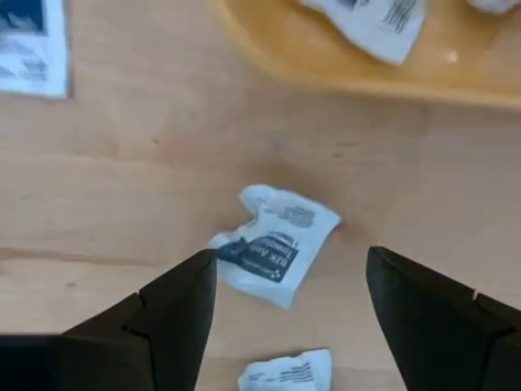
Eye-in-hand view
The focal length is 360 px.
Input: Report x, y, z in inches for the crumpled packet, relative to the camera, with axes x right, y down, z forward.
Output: 0.3, 0.8, 6.2
